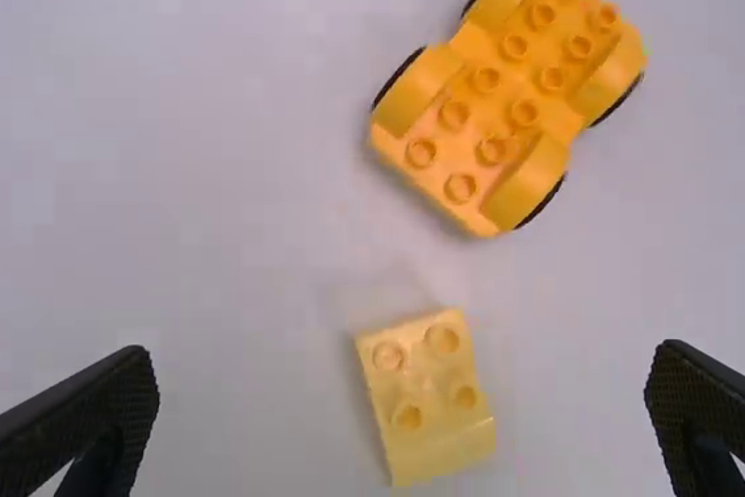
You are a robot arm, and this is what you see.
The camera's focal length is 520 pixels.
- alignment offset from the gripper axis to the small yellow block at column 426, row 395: 0.3 in to the right, 1.8 in down.
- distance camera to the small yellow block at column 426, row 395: 5.8 in.
